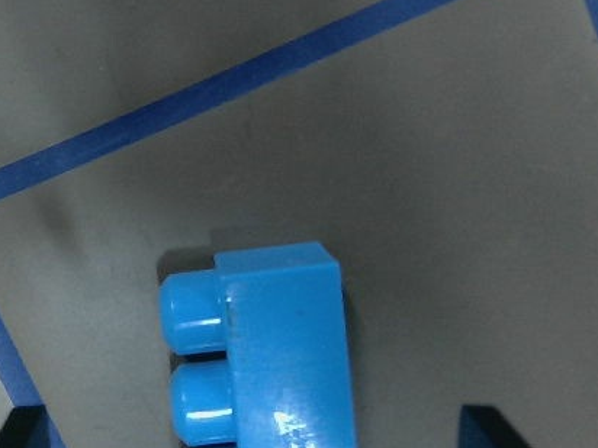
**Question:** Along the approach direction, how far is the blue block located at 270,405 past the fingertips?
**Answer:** 0.024 meters.

